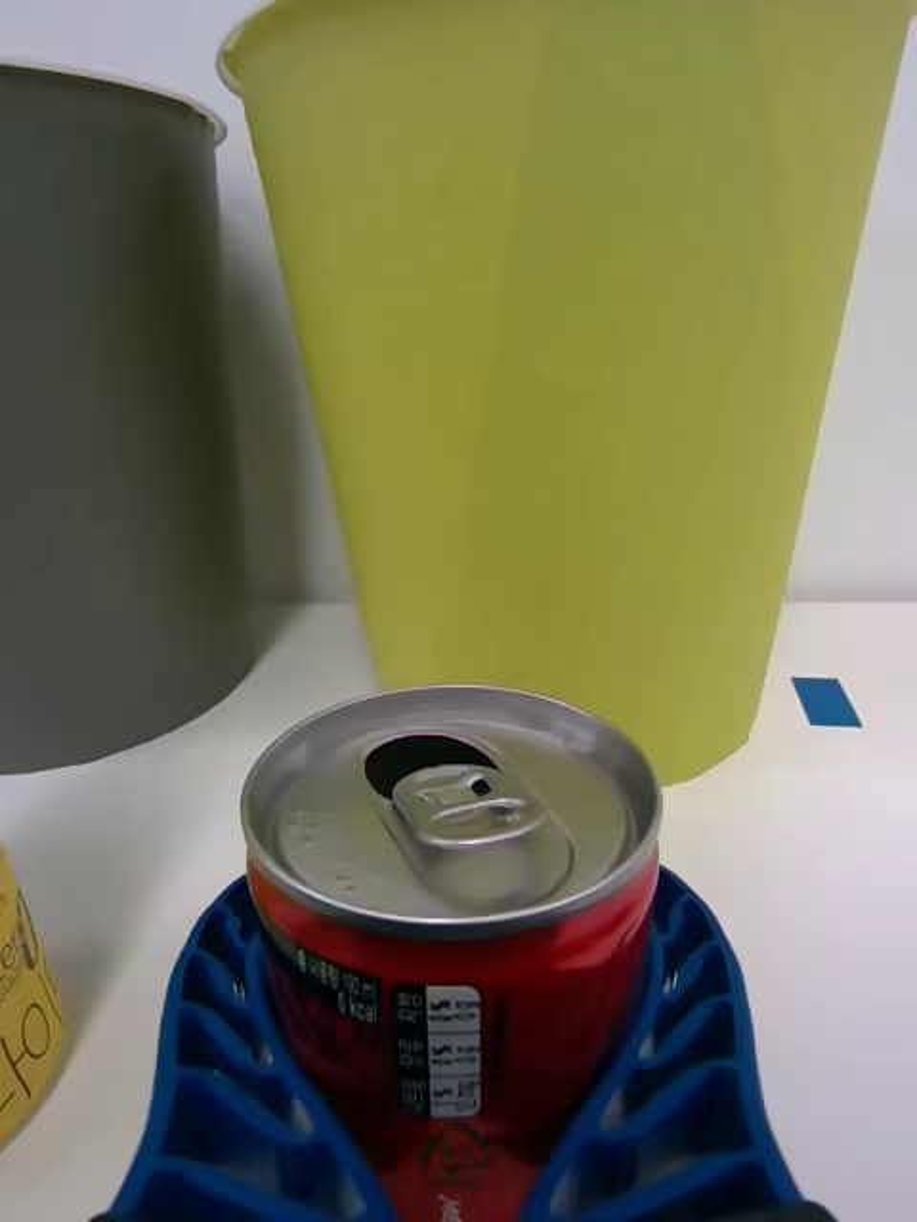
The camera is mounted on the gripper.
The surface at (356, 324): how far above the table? roughly 15.6 cm
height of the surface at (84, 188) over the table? roughly 20.0 cm
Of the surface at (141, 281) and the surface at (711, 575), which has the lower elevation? the surface at (711, 575)
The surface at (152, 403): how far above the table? roughly 13.3 cm
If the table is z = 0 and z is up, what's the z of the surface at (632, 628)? roughly 6.5 cm
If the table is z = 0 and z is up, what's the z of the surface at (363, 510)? roughly 9.9 cm
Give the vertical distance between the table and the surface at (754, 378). roughly 13.7 cm
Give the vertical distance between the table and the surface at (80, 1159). roughly 0.0 cm
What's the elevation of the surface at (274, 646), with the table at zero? roughly 0.0 cm
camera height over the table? roughly 16.4 cm
